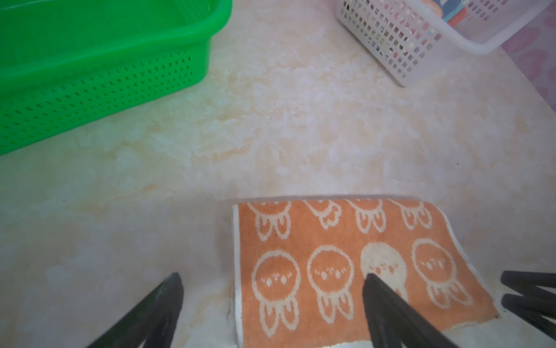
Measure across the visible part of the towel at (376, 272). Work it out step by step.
Real size ≈ 26.7 cm
Edge pixels: (234, 275), (475, 270)
Apparent size = √((475 - 234)² + (275 - 270)²) = 241 px
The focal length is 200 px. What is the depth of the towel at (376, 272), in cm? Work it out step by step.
Distance = focal length · real size / apparent size = 200 · 26.7 / 241 = 22.2 cm
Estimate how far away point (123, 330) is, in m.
0.063
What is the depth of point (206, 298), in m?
0.194
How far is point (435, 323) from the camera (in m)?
0.192
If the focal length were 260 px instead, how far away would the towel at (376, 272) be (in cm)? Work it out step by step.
Distance = focal length · real size / apparent size = 260 · 26.7 / 241 = 28.8 cm
